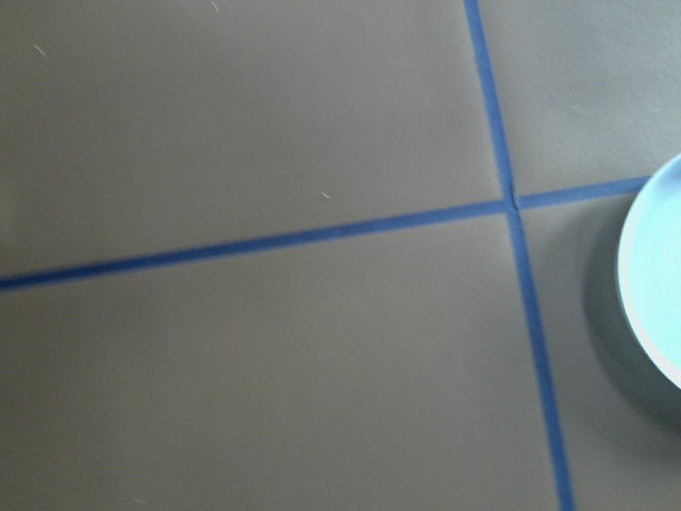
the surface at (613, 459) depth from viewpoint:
33.0 cm
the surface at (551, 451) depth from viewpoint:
33.1 cm
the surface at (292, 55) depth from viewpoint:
37.0 cm
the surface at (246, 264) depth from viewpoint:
34.9 cm
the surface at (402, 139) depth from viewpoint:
36.0 cm
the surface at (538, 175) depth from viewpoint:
35.6 cm
